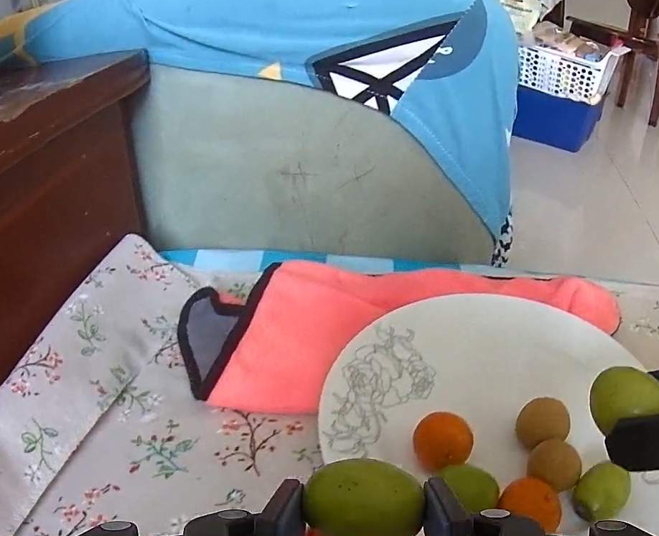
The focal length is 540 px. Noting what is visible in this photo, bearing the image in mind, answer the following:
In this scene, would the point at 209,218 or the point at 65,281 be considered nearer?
the point at 65,281

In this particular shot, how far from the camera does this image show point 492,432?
27.1 centimetres

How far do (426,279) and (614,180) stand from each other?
142.0cm

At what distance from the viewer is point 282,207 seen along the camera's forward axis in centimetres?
45.6

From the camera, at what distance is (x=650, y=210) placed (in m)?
1.337

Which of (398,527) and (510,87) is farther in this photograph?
(510,87)

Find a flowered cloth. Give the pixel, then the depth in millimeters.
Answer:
[31,412], 265 millimeters

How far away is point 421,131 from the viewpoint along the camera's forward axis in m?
0.393

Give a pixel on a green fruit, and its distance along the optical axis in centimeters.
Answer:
(365,504), 12.5 centimeters

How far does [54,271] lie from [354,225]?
0.798 feet

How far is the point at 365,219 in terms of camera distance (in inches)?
17.66

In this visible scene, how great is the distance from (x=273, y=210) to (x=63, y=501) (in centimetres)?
29.1

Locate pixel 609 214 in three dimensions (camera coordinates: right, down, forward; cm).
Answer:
(73.4, -16.7, 128.7)

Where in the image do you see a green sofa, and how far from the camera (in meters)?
(260,175), 0.445 meters

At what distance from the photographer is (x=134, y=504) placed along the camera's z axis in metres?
0.244

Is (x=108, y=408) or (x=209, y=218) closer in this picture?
(x=108, y=408)

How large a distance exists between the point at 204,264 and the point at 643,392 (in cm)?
36.3

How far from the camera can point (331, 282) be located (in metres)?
0.376

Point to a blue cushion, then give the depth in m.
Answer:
(296, 31), 0.375 m

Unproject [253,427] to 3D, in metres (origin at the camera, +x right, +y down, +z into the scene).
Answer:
(-0.044, 0.088, 0.291)

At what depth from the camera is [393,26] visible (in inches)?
14.22

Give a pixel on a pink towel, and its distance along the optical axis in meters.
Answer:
(339, 340), 0.323 meters

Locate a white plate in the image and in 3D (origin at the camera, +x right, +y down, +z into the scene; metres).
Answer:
(512,333), at (0.116, 0.040, 0.326)
